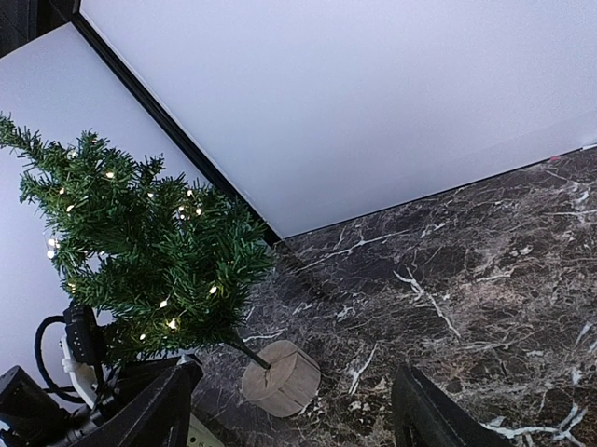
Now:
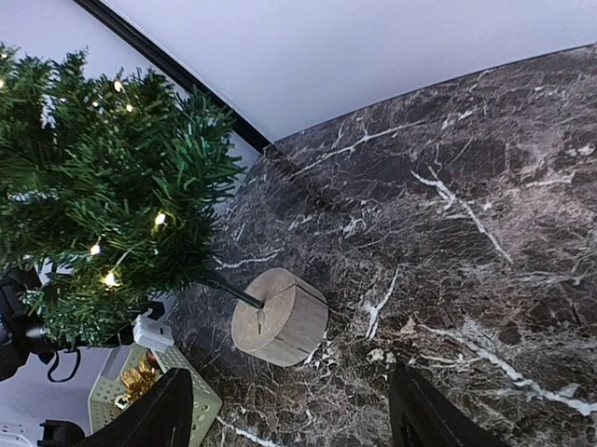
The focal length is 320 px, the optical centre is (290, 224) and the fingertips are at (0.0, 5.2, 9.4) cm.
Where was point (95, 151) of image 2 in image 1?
[178, 238]
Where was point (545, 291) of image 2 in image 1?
[482, 354]
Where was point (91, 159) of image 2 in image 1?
[181, 244]
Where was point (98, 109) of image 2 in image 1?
[177, 208]
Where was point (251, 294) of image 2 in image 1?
[261, 357]
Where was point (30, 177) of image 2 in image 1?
[119, 244]
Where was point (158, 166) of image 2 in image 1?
[212, 253]
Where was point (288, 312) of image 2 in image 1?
[290, 371]
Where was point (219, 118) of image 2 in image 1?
[256, 226]
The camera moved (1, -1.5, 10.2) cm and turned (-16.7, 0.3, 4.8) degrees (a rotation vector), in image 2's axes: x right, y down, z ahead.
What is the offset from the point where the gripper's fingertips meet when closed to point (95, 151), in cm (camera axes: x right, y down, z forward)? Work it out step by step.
Same point in image 1: (178, 238)
Lens distortion: too large to triangulate
Estimated depth ≈ 15.1 cm
Right of the camera ≈ -10.7 cm
Down from the camera ≈ -4.0 cm
From the fingertips = (right, down, depth) - fingertips = (-10.7, -4.0, 15.1) - (0.0, 5.2, 9.4) = (-10.7, -9.2, 5.7) cm
Is that point where the fingertips would close? no
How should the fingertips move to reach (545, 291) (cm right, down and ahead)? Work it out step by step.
Same point in image 1: (482, 354)
Lens distortion: too large to triangulate
Estimated depth ≈ 16.9 cm
Right of the camera ≈ 17.7 cm
Down from the camera ≈ 4.6 cm
From the fingertips = (right, down, depth) - fingertips = (17.7, 4.6, 16.9) - (0.0, 5.2, 9.4) = (17.7, -0.6, 7.5) cm
Is that point where the fingertips would close? no
